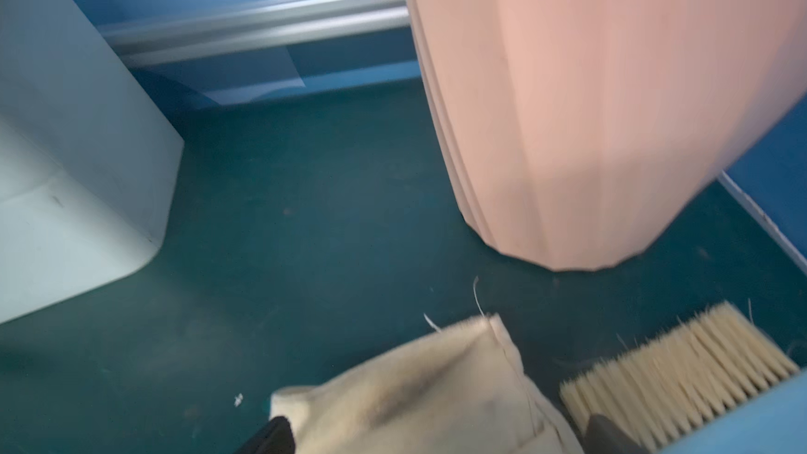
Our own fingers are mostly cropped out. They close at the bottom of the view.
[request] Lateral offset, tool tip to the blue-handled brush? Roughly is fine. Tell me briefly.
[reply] 133mm right.
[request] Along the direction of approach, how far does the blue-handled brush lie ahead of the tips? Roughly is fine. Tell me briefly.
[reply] Approximately 64mm.
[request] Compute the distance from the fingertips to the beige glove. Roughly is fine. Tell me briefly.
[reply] It's 68mm.
